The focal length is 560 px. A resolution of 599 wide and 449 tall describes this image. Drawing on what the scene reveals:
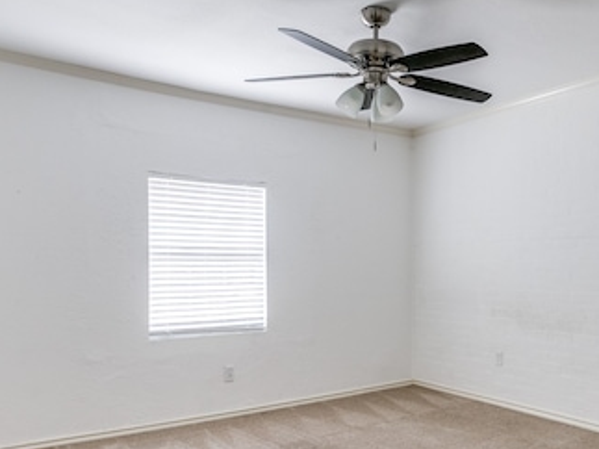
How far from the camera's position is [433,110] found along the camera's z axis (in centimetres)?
501

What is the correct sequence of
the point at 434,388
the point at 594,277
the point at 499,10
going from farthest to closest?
1. the point at 434,388
2. the point at 594,277
3. the point at 499,10

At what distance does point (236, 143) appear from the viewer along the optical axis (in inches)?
197

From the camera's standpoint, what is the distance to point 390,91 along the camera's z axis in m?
3.20

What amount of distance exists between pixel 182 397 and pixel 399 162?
305cm

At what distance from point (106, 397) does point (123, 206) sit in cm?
140

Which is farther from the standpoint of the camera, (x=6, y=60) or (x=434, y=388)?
(x=434, y=388)

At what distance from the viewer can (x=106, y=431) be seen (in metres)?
4.31

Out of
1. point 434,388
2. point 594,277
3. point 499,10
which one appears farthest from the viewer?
point 434,388

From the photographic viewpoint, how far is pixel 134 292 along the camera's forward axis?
14.8 feet

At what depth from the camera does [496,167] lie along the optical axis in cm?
488

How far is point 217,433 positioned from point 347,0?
3115 mm

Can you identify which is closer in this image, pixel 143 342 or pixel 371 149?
pixel 143 342

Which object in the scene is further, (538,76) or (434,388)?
(434,388)

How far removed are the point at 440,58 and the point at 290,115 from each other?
2636 millimetres

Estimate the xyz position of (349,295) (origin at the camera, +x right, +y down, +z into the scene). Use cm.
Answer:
(50, 69, 541)

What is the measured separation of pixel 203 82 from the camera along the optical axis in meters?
4.62

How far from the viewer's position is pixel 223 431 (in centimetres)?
434

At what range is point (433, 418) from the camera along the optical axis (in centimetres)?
436

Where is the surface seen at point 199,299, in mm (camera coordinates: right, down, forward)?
(-771, 624, 4789)

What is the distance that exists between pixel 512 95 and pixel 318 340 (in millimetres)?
2757

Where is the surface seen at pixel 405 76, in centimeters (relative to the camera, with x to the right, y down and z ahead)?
(60, -81, 312)

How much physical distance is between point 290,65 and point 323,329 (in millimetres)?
2381
